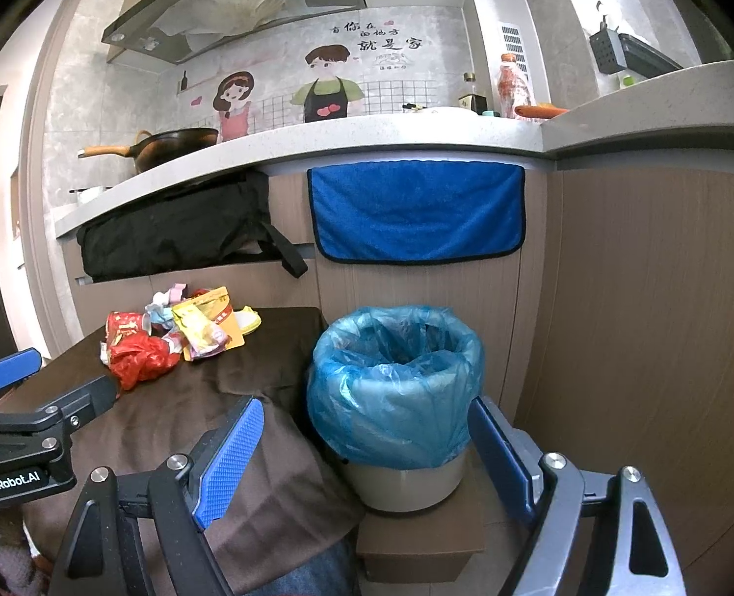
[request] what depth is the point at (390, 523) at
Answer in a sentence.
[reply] Seen from the camera, the point at (390, 523) lies at a depth of 390 millimetres.
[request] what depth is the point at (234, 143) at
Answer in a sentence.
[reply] Seen from the camera, the point at (234, 143) lies at a depth of 455 millimetres.
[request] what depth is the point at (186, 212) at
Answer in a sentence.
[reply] Seen from the camera, the point at (186, 212) lies at a depth of 520 millimetres.
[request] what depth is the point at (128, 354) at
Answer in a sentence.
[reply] Seen from the camera, the point at (128, 354) lies at a depth of 294 millimetres.
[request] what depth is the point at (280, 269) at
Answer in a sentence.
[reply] Seen from the camera, the point at (280, 269) lies at a depth of 547 millimetres.
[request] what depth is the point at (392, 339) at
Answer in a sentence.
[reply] Seen from the camera, the point at (392, 339) lies at a depth of 492 millimetres.
